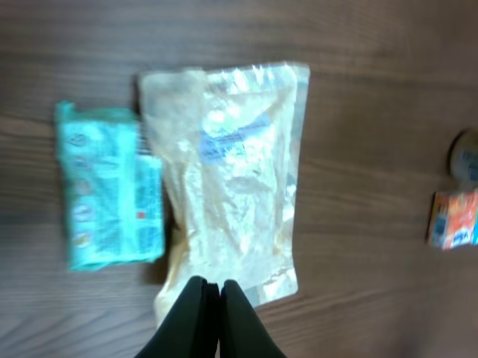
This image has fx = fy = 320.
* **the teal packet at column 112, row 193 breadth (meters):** 0.069
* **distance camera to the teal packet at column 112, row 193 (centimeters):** 24.1
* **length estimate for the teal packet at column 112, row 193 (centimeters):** 11.7
